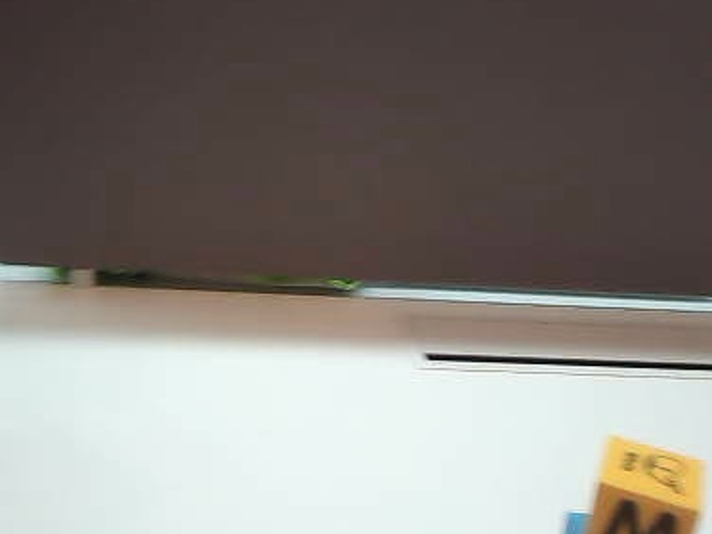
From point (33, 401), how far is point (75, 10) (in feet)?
1.081

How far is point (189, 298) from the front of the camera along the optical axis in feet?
2.725

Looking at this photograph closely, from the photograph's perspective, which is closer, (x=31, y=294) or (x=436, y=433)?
(x=436, y=433)

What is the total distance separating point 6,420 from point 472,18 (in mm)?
504

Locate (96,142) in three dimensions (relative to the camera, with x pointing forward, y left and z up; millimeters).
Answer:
(773, 232, 112)

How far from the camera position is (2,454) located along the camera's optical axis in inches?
22.29

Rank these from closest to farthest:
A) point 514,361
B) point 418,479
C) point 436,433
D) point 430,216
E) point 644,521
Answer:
1. point 644,521
2. point 418,479
3. point 436,433
4. point 514,361
5. point 430,216

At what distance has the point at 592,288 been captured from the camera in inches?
35.04

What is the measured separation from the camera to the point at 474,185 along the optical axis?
2.718ft

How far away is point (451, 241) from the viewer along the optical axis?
2.789 feet

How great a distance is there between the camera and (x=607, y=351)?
81.6cm

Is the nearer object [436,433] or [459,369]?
[436,433]

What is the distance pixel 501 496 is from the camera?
58.0 centimetres

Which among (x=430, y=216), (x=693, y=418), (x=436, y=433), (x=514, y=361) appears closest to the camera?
(x=436, y=433)

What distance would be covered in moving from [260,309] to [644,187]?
15.29 inches

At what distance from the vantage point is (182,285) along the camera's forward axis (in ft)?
2.818

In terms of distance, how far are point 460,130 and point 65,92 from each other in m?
0.353

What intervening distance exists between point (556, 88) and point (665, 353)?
269 mm

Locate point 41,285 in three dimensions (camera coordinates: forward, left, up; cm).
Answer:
(82.5, 30.2, -1.7)

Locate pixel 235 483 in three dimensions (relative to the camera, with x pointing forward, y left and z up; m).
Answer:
(0.563, 0.079, -0.142)

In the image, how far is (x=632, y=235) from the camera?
868mm

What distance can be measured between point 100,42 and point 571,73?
1.366ft

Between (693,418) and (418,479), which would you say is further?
(693,418)
